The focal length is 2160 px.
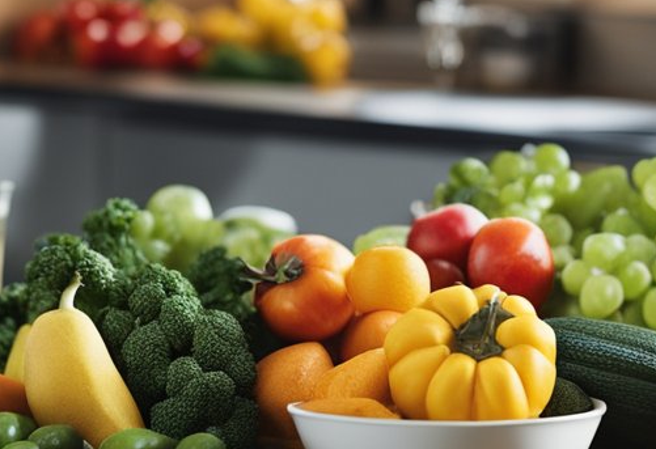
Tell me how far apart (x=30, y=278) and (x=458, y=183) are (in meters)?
0.41

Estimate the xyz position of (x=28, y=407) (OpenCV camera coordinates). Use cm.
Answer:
(-21, 13, 155)

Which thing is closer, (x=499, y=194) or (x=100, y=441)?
(x=100, y=441)

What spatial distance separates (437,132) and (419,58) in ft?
4.83

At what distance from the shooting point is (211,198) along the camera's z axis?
4.60 metres

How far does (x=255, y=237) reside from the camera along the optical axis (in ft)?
6.30

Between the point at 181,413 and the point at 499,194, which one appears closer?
the point at 181,413

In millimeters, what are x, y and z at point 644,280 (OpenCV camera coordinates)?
(243, 44, 1650)

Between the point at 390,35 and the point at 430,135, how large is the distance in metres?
1.50

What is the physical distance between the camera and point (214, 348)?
4.87 feet

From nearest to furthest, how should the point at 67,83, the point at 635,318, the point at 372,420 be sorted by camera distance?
1. the point at 372,420
2. the point at 635,318
3. the point at 67,83

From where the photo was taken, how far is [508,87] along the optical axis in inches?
199

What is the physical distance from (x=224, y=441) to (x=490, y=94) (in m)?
3.64

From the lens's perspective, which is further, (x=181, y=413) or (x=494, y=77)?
(x=494, y=77)

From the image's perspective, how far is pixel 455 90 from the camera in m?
5.12

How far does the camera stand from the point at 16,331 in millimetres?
1635

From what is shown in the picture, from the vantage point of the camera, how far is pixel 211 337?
1.49 m

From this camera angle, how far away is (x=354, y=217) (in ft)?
14.0

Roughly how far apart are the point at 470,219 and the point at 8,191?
0.57 metres

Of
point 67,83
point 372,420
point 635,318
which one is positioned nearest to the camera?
point 372,420

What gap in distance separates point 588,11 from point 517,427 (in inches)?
153

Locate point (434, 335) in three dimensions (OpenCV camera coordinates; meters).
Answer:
(0.07, 0.07, 1.38)

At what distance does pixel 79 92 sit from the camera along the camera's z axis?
192 inches
